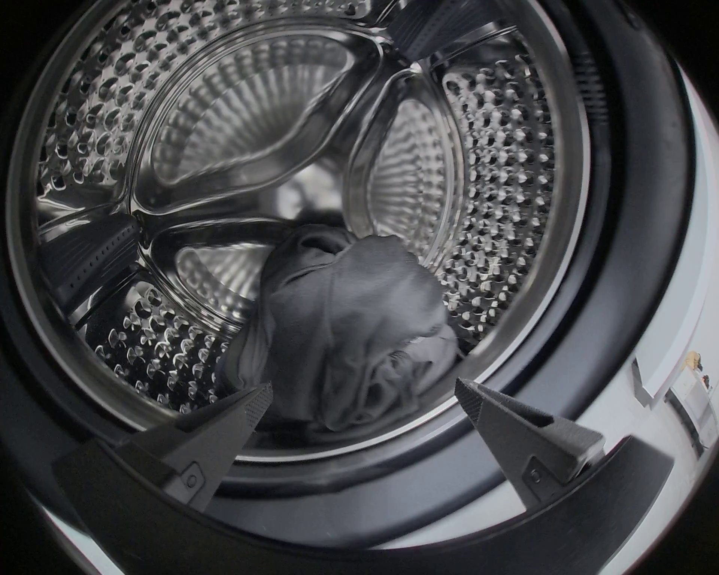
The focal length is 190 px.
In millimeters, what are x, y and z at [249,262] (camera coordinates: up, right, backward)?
(34, -147, -243)

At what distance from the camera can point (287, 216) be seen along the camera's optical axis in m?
0.210

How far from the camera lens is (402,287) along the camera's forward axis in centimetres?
11.8

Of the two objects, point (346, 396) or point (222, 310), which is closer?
point (346, 396)

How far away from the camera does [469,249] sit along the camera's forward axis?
11.87 inches

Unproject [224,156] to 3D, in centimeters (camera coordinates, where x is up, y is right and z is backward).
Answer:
(14.7, -15.0, -16.6)

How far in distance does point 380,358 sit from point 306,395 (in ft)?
0.183

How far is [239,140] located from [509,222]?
35.5cm

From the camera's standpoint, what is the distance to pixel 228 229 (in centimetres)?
20.6

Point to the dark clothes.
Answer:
[352, 329]

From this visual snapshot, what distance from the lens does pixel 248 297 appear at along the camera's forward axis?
277 millimetres

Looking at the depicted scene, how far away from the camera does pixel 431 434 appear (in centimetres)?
12.1

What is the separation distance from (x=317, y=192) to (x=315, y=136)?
64 mm

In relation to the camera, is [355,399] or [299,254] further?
[299,254]

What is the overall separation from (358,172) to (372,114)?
0.077m

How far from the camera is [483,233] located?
10.61 inches

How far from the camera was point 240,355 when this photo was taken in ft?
0.541

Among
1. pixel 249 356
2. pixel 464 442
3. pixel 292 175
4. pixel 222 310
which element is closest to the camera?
pixel 464 442
